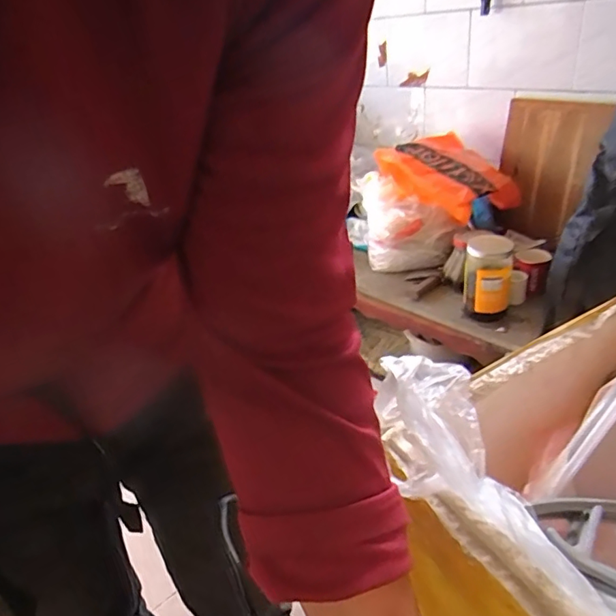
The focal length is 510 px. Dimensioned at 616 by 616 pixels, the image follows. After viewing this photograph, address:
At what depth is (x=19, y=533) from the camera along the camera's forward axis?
475 mm

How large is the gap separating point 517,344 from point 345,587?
0.875 m

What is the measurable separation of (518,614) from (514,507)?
0.058 m

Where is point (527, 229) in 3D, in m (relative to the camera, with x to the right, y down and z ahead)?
(0.617, -0.222, 1.427)

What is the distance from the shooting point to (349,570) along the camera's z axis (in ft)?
0.941

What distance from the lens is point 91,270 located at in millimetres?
244

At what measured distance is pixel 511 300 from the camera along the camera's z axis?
3.924 feet

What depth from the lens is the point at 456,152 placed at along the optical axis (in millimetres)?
1356

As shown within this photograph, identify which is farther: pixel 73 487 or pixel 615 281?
pixel 615 281

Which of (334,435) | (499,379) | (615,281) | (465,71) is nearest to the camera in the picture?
(334,435)

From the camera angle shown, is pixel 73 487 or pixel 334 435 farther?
pixel 73 487

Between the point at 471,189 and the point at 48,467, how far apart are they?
1.066 metres

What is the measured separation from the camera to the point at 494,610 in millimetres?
309

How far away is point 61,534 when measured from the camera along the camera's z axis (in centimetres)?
49.7

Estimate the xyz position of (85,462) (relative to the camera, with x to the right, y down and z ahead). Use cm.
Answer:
(-20.9, 14.5, 47.6)

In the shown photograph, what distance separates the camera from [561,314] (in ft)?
3.464

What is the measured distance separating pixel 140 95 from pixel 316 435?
19.6 cm

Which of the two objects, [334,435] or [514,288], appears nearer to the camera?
[334,435]

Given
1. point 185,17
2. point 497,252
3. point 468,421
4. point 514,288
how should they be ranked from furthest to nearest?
point 514,288 → point 497,252 → point 468,421 → point 185,17

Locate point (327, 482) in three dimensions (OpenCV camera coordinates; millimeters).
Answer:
(11, 101, 293)

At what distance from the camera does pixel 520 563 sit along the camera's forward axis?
0.975 ft

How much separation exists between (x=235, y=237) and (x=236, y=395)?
0.102 meters
